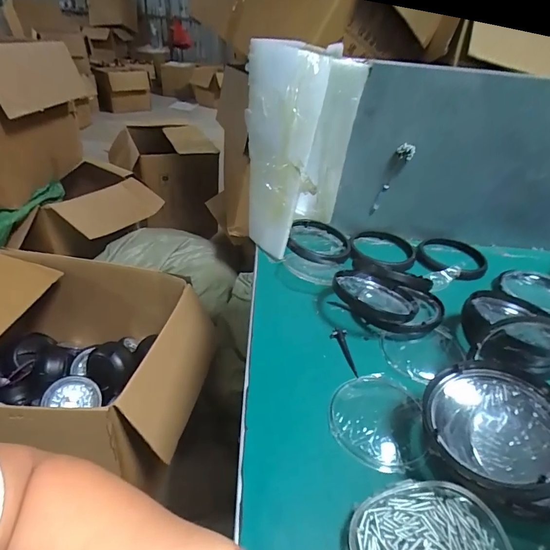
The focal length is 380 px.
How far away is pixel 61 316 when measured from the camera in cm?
122.0

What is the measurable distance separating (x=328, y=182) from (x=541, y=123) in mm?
399

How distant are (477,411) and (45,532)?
419 mm

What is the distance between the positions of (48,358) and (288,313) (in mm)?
819

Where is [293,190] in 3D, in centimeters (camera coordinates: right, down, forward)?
(3.2, -14.9, 67.0)

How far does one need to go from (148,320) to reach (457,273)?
2.927ft

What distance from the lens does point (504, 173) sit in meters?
0.758

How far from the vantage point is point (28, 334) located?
123.9cm

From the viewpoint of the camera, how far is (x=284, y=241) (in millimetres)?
715

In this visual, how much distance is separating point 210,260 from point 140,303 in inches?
16.60

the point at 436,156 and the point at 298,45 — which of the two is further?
the point at 436,156

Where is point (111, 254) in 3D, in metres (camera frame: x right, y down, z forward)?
(-0.619, -0.078, 1.444)

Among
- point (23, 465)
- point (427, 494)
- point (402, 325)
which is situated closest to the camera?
point (23, 465)

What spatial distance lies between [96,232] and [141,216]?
0.199 meters

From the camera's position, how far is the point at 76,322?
4.040ft

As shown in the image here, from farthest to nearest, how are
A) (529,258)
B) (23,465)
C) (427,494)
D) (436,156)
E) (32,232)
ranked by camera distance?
(32,232), (529,258), (436,156), (427,494), (23,465)

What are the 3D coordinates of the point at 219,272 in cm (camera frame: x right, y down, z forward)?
(-22.1, -1.1, 151.2)

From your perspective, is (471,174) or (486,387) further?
(471,174)

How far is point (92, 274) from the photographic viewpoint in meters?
1.124

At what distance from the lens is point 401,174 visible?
76.0 centimetres

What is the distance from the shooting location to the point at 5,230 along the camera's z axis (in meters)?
1.332

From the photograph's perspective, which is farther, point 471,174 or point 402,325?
point 471,174

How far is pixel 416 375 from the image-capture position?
1.708ft
